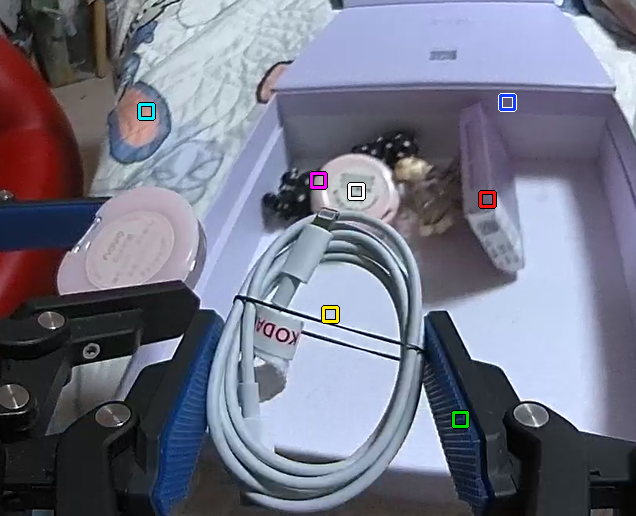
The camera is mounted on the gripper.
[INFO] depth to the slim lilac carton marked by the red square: 21.1 cm
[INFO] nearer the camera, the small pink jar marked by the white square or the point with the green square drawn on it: The point with the green square drawn on it
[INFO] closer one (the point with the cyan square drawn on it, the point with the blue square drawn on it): The point with the blue square drawn on it
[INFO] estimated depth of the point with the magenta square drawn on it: 26.7 cm
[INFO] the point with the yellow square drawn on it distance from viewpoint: 24.9 cm
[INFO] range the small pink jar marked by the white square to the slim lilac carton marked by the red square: 7.8 cm
